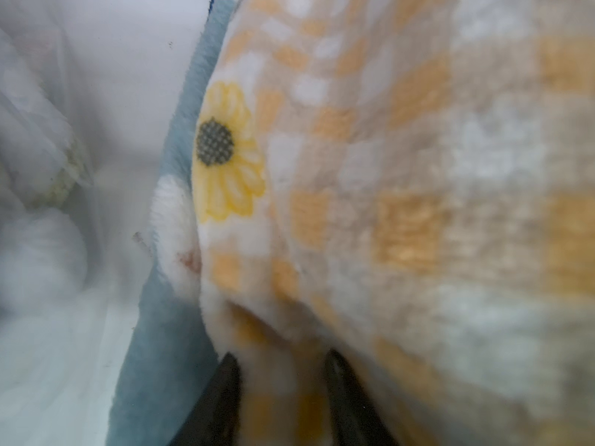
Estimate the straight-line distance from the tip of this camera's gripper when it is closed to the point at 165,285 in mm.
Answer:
55

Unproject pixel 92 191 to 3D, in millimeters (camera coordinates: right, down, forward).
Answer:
(-127, -18, 145)

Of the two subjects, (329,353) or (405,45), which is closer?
(405,45)

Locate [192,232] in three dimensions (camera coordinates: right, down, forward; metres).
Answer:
(-0.045, 0.004, 0.105)

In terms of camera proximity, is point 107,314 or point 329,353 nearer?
point 329,353

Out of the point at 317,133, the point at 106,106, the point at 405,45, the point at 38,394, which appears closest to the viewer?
the point at 405,45

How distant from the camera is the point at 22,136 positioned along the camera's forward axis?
0.368 ft

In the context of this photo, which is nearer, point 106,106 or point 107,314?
point 107,314

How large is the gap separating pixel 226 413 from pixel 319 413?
1.22 inches

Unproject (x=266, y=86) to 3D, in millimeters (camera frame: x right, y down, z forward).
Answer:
(-12, -50, 96)

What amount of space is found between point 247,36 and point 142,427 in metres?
0.146

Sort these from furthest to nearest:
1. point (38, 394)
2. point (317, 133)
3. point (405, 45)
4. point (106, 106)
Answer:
point (106, 106) > point (38, 394) > point (317, 133) > point (405, 45)

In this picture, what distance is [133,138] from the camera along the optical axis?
15.8cm

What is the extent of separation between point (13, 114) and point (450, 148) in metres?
0.183

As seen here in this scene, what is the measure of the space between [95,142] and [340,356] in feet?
0.603

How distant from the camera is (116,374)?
0.129 m

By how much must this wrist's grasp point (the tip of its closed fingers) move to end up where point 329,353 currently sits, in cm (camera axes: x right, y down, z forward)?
(1.7, -0.7, -0.5)

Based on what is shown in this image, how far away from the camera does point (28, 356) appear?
0.122m

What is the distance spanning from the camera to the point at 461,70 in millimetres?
57

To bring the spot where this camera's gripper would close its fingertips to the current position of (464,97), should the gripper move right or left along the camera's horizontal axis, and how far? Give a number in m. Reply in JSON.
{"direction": "right", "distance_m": 0.042}

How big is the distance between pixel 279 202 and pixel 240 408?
0.064m

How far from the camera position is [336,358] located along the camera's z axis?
0.285ft

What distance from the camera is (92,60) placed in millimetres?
165

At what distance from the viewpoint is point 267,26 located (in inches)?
4.15

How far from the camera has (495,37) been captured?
0.180ft

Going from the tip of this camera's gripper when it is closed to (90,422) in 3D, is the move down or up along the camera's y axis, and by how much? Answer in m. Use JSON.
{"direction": "down", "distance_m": 0.046}

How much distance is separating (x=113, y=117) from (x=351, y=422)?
0.660 ft
